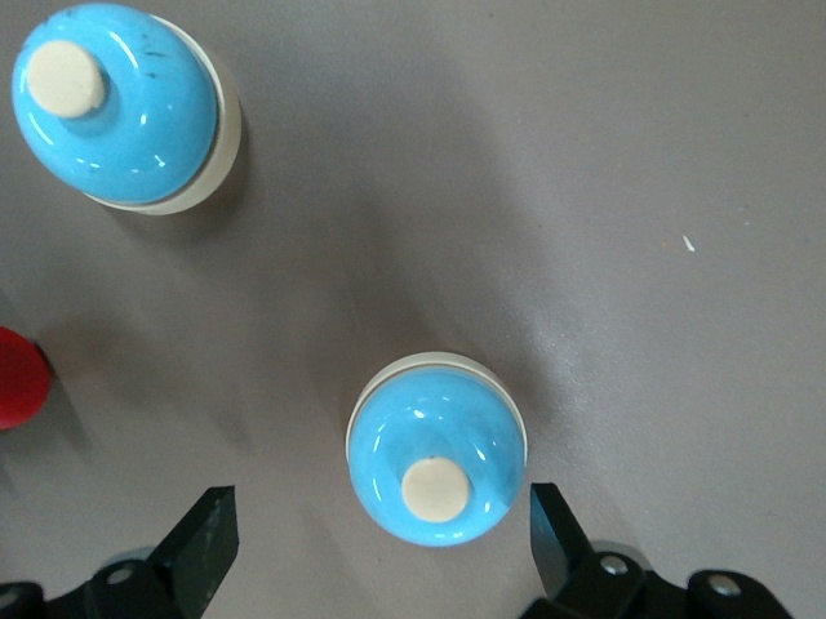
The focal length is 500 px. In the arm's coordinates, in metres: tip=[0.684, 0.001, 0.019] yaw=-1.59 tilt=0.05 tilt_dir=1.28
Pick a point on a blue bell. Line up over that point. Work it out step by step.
Blue bell: pixel (435, 451)
Going straight down, the gripper lands at: (383, 493)
Offset right in the image ≈ 0.018 m
Offset up in the image ≈ 0.020 m
Image right, in the arm's axes = (cos(yaw), sin(yaw)) = (cos(-1.59), sin(-1.59)) = (-0.019, -1.000)
Image up, in the arm's axes = (-sin(yaw), cos(yaw)) = (1.000, -0.019)
Move = offset right · image right + offset up · image up = 0.018 · (-0.019, -1.000) + 0.020 · (1.000, -0.019) = (0.020, -0.018) m
Target = tip + move = (0.684, 0.001) + (0.020, -0.018) = (0.704, -0.017) m
Distance to move = √(0.020² + (-0.018)²) = 0.027 m
Lined up already (within 0.02 m)? 0.027 ≥ 0.02, so no
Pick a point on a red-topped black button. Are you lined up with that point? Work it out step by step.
Red-topped black button: pixel (16, 378)
Going straight down, the gripper lands at: (383, 493)
Offset right in the image ≈ -0.129 m
Offset up in the image ≈ 0.037 m
Image right, in the arm's axes = (cos(yaw), sin(yaw)) = (cos(-1.59), sin(-1.59)) = (-0.019, -1.000)
Image up, in the arm's axes = (-sin(yaw), cos(yaw)) = (1.000, -0.019)
Move = offset right · image right + offset up · image up = -0.129 · (-0.019, -1.000) + 0.037 · (1.000, -0.019) = (0.039, 0.128) m
Target = tip + move = (0.684, 0.001) + (0.039, 0.128) = (0.723, 0.129) m
Distance to move = √(0.039² + 0.128²) = 0.134 m
Lined up (within 0.02 m)? 0.134 ≥ 0.02, so no
